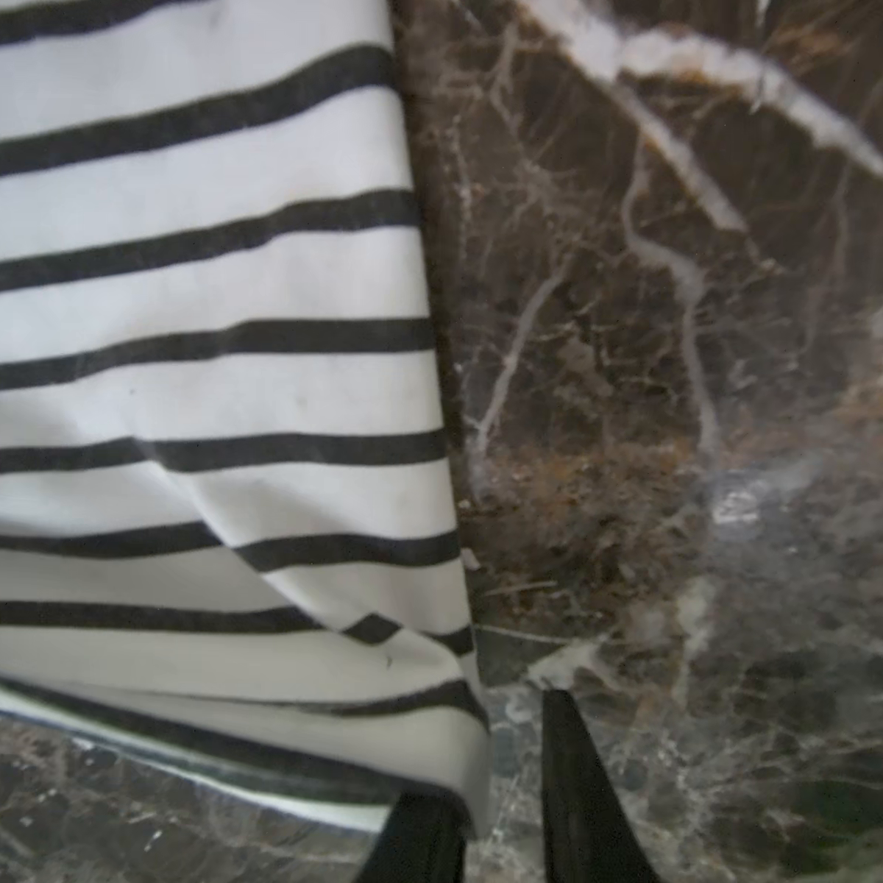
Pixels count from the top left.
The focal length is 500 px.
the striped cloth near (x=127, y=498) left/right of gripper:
left
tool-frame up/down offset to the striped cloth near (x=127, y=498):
up 3.2 centimetres
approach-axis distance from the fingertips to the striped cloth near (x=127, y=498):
2.4 centimetres
